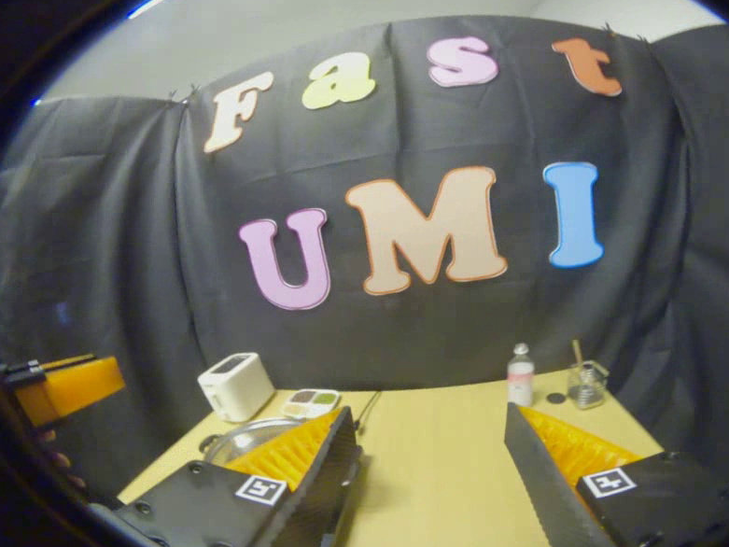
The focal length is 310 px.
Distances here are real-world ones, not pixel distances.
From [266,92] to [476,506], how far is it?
128.0 centimetres

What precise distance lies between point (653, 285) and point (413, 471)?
0.882m

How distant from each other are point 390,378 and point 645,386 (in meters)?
0.872

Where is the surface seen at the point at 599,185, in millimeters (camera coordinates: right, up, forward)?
(614, 288, 591)

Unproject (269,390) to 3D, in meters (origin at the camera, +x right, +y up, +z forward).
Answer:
(-0.311, -0.398, 0.834)

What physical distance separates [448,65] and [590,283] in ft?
2.727

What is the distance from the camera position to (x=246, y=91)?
2.496ft

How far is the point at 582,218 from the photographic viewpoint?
0.620 metres

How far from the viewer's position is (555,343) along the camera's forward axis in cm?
69.3

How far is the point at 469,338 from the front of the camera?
0.750 meters

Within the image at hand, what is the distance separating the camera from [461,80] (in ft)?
2.157

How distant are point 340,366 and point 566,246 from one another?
74.1 cm

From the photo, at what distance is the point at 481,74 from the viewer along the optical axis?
25.11 inches

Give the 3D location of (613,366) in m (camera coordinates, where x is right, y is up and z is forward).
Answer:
(0.761, -0.330, 0.650)

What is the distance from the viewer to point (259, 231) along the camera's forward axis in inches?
31.83

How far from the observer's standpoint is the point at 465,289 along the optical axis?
73.2cm

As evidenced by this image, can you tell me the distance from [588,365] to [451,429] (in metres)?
0.396

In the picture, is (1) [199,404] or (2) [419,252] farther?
(1) [199,404]

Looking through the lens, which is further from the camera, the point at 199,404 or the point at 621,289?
the point at 199,404

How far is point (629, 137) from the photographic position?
1.736ft
